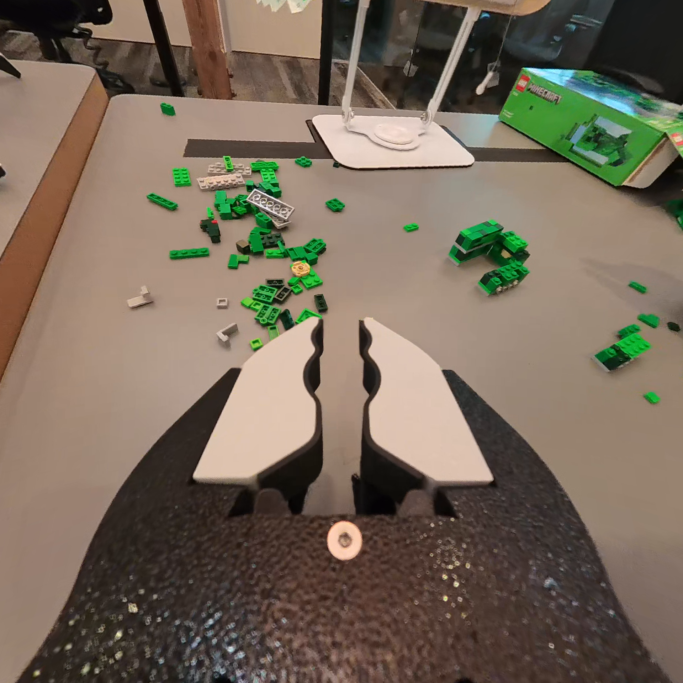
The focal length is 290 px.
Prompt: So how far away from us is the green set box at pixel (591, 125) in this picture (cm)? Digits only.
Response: 45.2

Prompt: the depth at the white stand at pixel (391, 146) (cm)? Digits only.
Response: 41.9

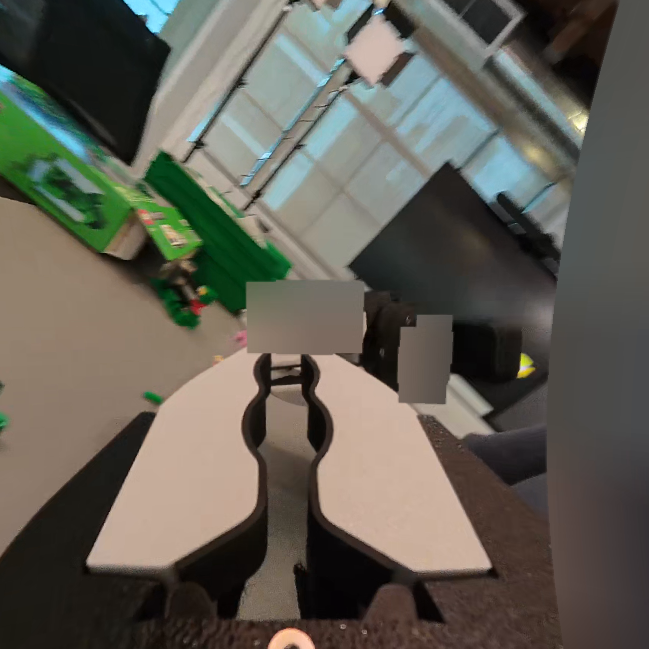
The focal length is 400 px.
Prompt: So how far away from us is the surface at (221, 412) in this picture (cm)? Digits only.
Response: 9.1

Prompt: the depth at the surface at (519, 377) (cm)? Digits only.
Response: 309.4

